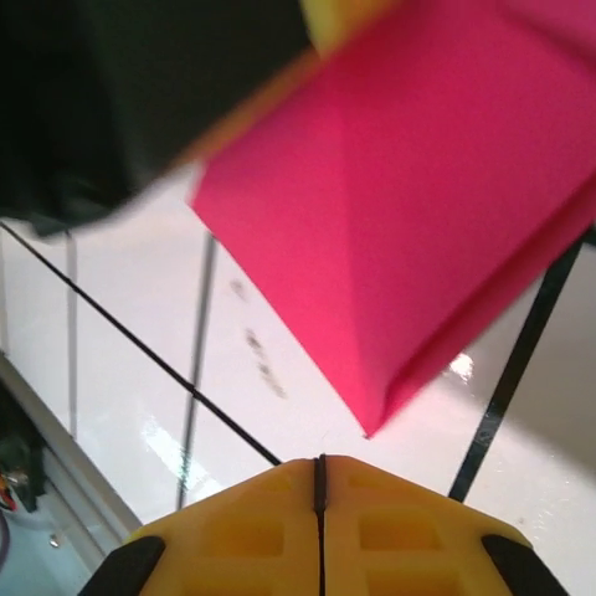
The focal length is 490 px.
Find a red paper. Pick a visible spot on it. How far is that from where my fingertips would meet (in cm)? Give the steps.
Where the fingertips would meet: at (320, 484), depth ≈ 9.3 cm
Red paper: at (391, 207), depth ≈ 11.3 cm
Ahead = object depth - fingertip depth = 11.3 - 9.3 = 2.0 cm
Right of the fingertips ≈ 1.7 cm
Down from the fingertips ≈ -5.6 cm
Total distance = sqrt(ahead^2 + right^2 + down^2) = sqrt(2.0^2 + 1.7^2 + (-5.6)^2) = 6.2 cm
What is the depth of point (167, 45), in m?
0.070
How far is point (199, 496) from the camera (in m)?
0.199
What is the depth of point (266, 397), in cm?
15.8
